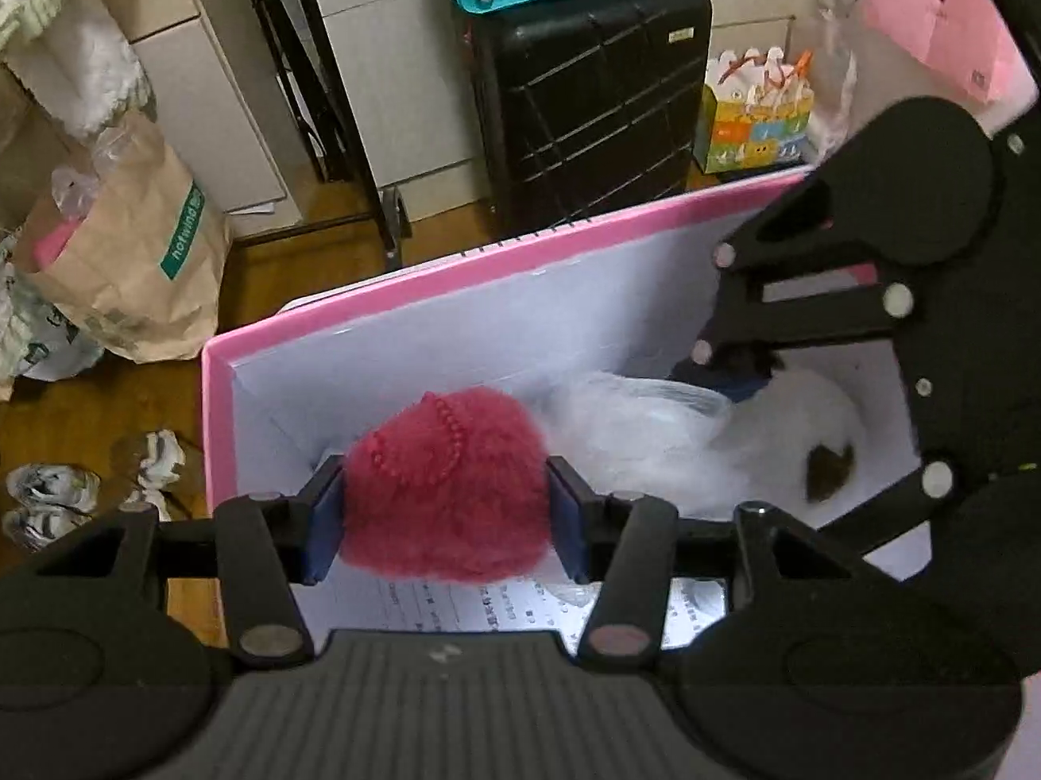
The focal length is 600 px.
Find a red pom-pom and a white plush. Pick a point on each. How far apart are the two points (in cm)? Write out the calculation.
Red pom-pom: pixel (445, 488), depth ≈ 13.3 cm
White plush: pixel (824, 428), depth ≈ 15.1 cm
Gap across the image ≈ 11.5 cm
Depth gap = 15.1 - 13.3 = 1.8 cm
Distance = √(gap across the image² + depth gap²) = √(11.5² + 1.8²) = 11.6 cm
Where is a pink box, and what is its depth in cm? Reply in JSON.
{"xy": [245, 357], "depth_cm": 17.1}
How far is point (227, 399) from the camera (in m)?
0.164
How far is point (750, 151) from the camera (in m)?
1.085
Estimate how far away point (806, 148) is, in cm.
108.6
